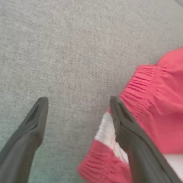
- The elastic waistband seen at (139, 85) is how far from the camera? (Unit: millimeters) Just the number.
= 118
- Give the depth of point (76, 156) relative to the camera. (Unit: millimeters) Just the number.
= 115
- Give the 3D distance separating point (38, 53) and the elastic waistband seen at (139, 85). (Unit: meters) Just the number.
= 0.08
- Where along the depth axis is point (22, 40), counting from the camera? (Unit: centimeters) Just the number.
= 12
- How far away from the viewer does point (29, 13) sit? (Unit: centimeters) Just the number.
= 13
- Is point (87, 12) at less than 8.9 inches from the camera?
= Yes
